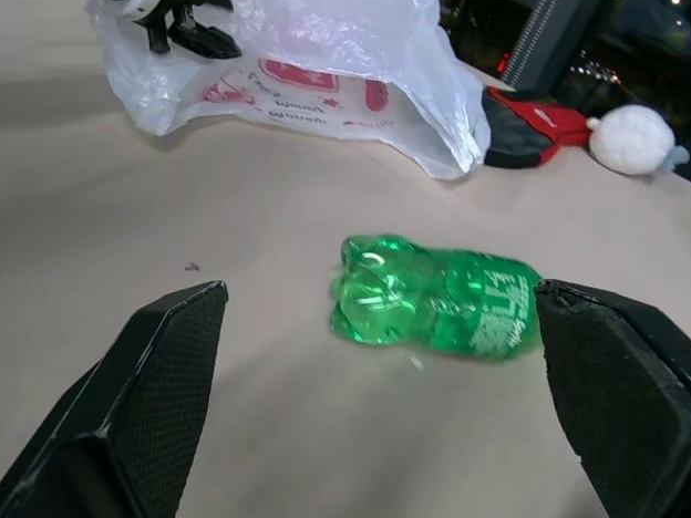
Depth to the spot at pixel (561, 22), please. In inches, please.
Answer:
32.4 in or so.
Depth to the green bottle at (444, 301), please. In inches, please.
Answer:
9.0 in or so.
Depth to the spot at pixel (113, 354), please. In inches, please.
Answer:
2.6 in or so.
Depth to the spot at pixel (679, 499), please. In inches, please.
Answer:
2.3 in or so.
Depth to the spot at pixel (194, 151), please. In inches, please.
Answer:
13.4 in or so.
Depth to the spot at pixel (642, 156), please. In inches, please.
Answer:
20.1 in or so.
